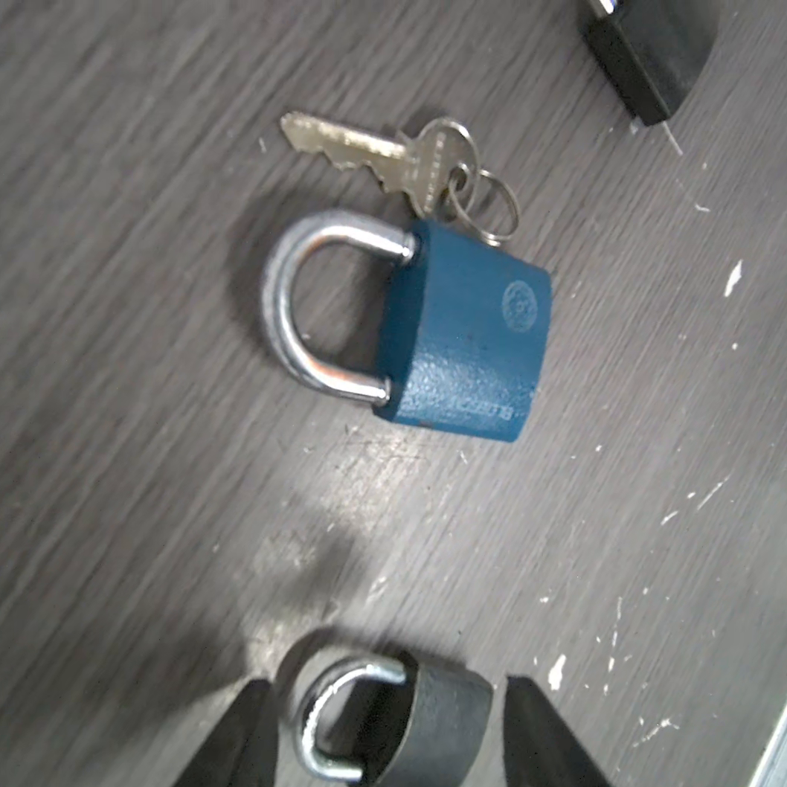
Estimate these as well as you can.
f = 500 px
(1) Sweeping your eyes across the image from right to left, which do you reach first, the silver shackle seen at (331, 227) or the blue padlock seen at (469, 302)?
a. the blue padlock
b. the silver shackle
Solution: a
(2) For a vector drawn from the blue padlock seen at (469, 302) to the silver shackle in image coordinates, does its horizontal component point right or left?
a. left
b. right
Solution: a
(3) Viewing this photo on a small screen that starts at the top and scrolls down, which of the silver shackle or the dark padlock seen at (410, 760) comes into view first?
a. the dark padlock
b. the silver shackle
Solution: b
